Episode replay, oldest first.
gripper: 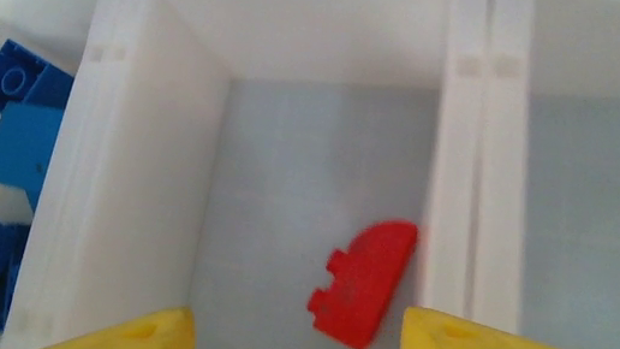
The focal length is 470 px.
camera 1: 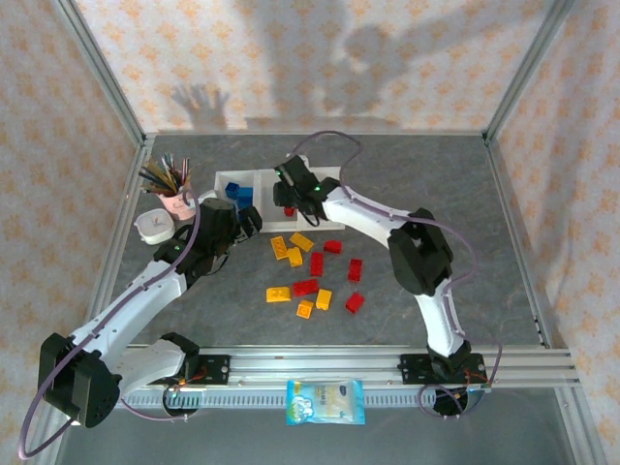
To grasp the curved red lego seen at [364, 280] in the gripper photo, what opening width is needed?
0.027 m.
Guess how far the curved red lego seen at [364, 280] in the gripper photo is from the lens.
0.161 m.
